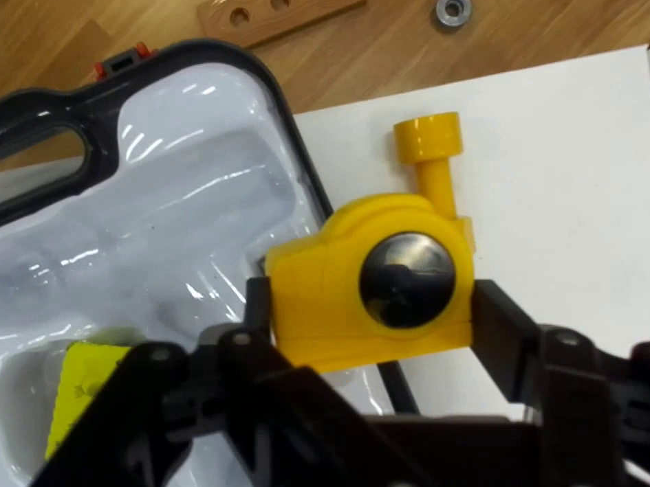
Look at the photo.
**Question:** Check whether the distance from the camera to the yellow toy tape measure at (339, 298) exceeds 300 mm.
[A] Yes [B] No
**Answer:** B

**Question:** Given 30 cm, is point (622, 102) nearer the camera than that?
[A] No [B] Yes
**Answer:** B

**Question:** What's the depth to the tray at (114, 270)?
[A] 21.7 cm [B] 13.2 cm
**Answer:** A

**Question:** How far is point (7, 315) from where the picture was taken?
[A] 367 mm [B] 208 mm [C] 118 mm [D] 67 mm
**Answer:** B

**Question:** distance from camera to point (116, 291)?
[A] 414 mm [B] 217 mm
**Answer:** B

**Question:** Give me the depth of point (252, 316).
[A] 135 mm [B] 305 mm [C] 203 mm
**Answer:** A

